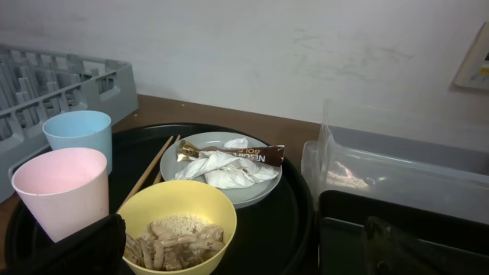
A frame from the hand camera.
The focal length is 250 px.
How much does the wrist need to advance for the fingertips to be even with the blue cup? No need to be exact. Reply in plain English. The along-axis distance from the fingertips to the blue cup works out to 10 in.
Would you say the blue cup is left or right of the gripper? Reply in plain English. Measured against the claw, the blue cup lies left.
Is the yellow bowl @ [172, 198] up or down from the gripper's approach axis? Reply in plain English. In the end effector's frame, the vertical direction toward the yellow bowl @ [172, 198] is down.
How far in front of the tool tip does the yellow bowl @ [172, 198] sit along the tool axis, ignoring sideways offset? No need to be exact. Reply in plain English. Only counting the approach direction, the yellow bowl is forward of the fingertip plane by 6 in.
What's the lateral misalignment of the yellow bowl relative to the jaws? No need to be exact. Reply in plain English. The left-right offset of the yellow bowl with respect to the end effector is 3 in to the left.
